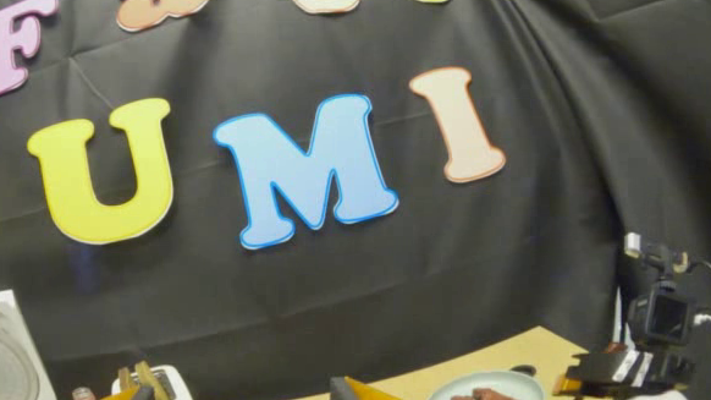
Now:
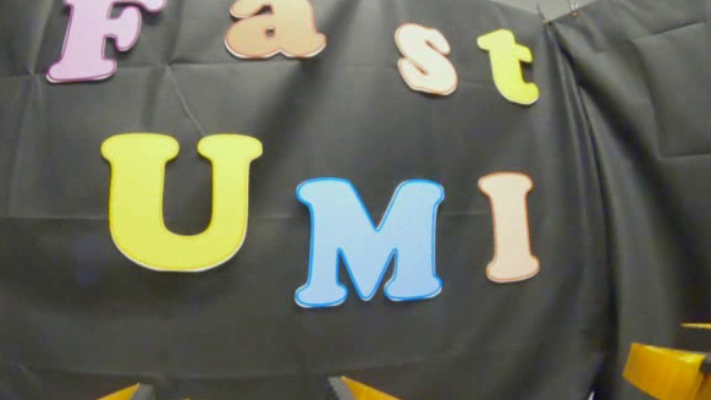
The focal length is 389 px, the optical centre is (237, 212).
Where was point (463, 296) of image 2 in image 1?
[427, 204]
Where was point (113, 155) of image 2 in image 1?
[38, 150]
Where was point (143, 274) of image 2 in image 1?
[92, 251]
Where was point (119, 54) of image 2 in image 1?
[27, 61]
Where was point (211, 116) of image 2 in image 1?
[119, 91]
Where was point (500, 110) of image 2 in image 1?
[414, 13]
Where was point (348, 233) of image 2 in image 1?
[278, 164]
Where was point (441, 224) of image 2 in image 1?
[377, 135]
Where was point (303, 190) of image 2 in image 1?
[220, 134]
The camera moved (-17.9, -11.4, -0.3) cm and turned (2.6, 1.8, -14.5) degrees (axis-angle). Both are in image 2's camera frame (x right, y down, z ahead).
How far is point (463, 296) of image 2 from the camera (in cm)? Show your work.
In image 1: (427, 204)
Lens distortion: too large to triangulate
Depth by eye ~ 89.6 cm
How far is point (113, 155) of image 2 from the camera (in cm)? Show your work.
In image 1: (38, 150)
Lens distortion: too large to triangulate
Depth by eye ~ 89.4 cm
